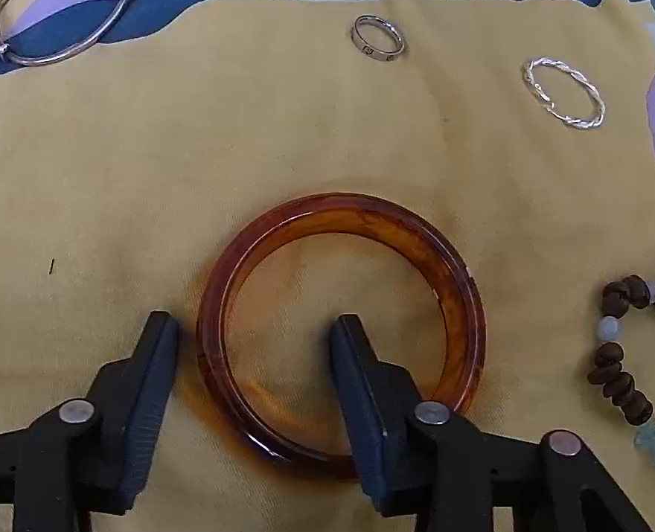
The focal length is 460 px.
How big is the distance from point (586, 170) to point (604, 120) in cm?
3.5

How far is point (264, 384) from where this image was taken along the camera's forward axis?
0.107 meters

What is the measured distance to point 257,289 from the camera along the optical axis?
114 mm

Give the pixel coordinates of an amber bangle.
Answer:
(458, 318)

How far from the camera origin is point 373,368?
95 mm

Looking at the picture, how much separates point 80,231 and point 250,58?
79 mm

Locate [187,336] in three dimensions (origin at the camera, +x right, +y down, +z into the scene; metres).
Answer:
(-0.033, 0.018, 0.107)

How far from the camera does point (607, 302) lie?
120mm

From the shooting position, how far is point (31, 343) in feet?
0.321

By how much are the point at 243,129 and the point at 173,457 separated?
3.64 inches

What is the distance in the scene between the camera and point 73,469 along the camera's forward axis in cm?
6.3

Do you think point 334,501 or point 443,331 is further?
point 443,331

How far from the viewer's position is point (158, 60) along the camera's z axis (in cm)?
13.5

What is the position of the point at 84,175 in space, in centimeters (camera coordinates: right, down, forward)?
(-6.9, -2.5, 11.7)

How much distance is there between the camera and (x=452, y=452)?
73 millimetres

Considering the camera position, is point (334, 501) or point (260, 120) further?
point (260, 120)

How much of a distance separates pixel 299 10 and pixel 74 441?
0.155m

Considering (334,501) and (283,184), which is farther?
(283,184)
